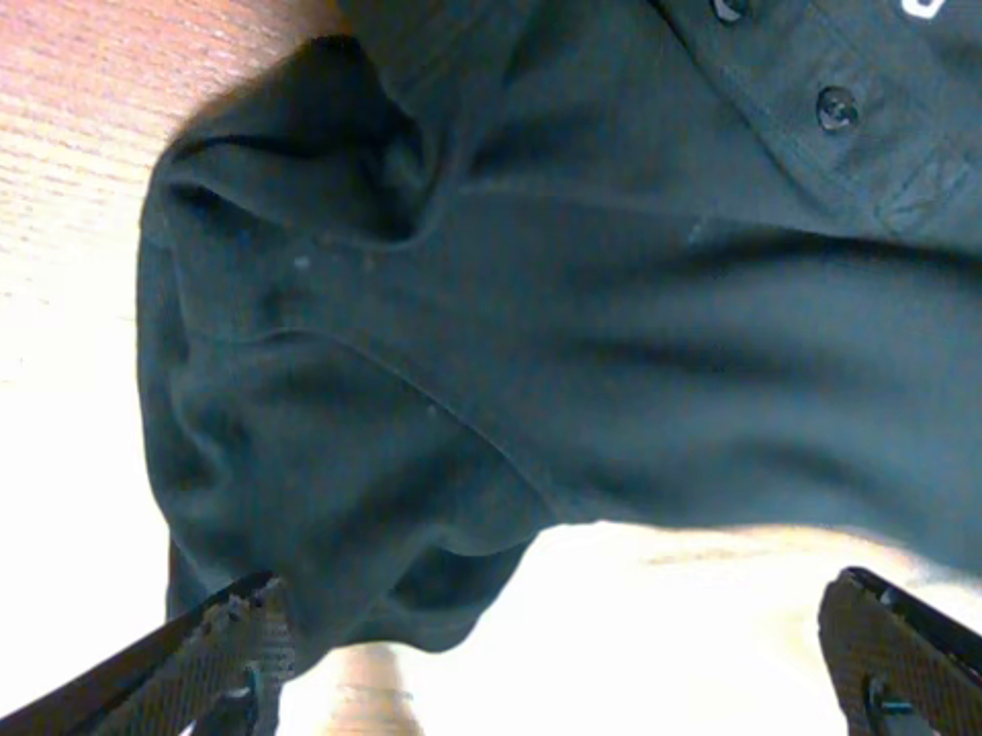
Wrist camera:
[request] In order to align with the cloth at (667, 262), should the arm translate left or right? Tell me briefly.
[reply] Right, that's it.
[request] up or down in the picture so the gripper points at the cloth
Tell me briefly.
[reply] Up, toward the cloth.
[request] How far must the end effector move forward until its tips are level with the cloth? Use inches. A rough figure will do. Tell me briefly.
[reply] 5 inches in the pointing direction.
